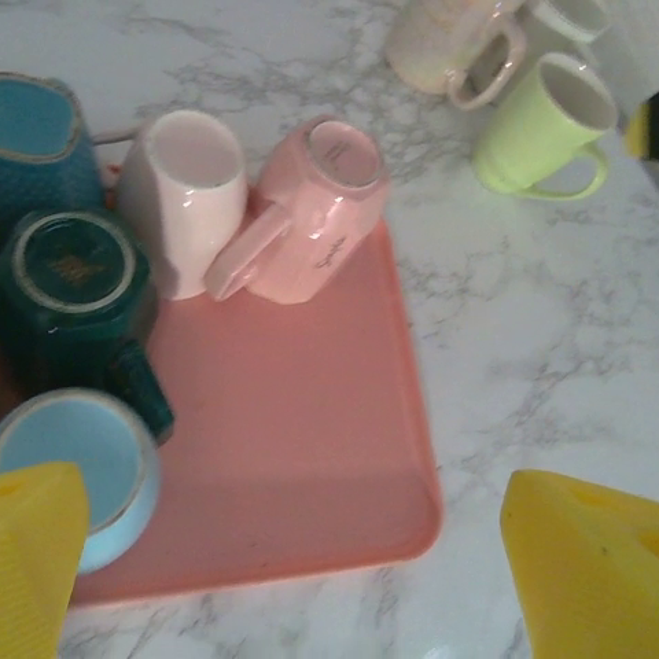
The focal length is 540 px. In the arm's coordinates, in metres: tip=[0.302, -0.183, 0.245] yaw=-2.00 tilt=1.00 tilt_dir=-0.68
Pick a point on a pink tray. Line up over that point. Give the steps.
Pink tray: at (293, 412)
Spot straight below the gripper: (146, 548)
Gap right in the image ≈ 0.083 m
Gap up in the image ≈ 0.085 m
Image right, in the arm's axes = (cos(yaw), sin(yaw)) = (cos(-2.00), sin(-2.00)) = (-0.416, -0.909)
Image up, in the arm's axes = (-sin(yaw), cos(yaw)) = (0.909, -0.416)
Move = gap right × image right + gap up × image up = 0.083 × (-0.416, -0.909) + 0.085 × (0.909, -0.416) = (0.043, -0.111) m
Goal = tip + move = (0.302, -0.183) + (0.043, -0.111) = (0.345, -0.294) m
Distance to move = √(0.043² + (-0.111)²) = 0.119 m
Lined up before the move (within 0.02 m)? 0.119 ≥ 0.02, so no
